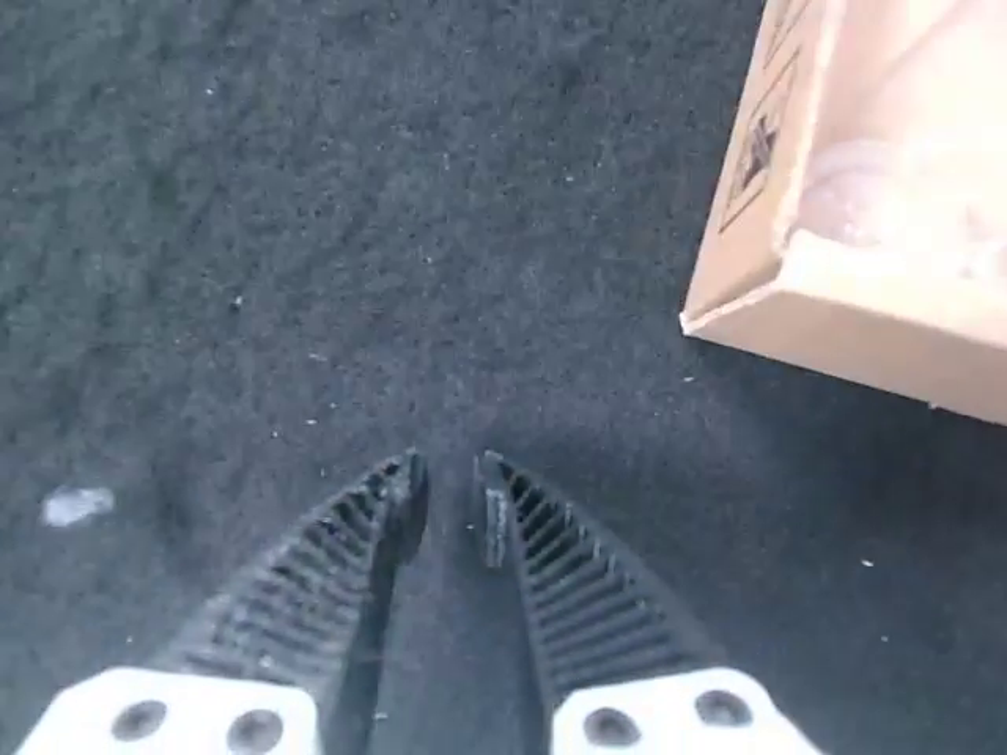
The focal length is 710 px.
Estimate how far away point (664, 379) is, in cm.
14.3
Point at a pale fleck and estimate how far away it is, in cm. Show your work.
Position in the image: (73, 504)
Edge pixels: (41, 507), (114, 507)
Size in the image = 114 - 41 = 73 px
Physical size: about 1.5 cm
Depth = focal length * physical size / size in the image = 710 * 1.5 / 73 = 14.6 cm
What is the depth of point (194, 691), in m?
0.077
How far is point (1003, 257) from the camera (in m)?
0.140
